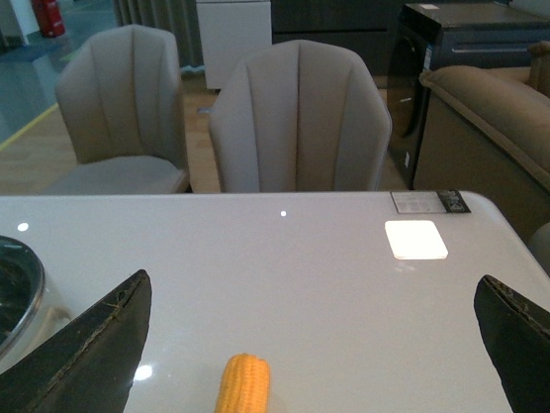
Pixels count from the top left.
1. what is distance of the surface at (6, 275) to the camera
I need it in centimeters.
Roughly 44.0 cm.
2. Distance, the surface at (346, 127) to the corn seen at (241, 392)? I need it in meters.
Roughly 0.824 m.
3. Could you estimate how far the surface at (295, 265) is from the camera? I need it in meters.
Roughly 0.625 m.
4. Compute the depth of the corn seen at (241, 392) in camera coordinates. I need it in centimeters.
Roughly 38.3 cm.
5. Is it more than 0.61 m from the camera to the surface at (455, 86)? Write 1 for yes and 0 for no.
1
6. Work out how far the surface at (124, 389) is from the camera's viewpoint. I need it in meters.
Roughly 0.088 m.
